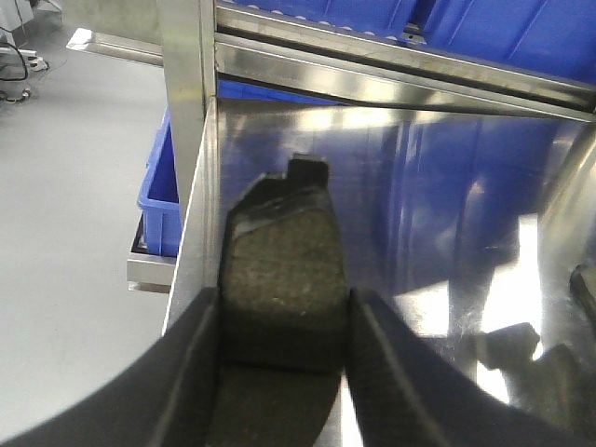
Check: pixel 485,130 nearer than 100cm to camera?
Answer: yes
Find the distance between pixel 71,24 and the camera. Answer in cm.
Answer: 58.4cm
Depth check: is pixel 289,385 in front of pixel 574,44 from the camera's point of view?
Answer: yes
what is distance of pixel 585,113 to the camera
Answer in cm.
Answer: 69.4cm
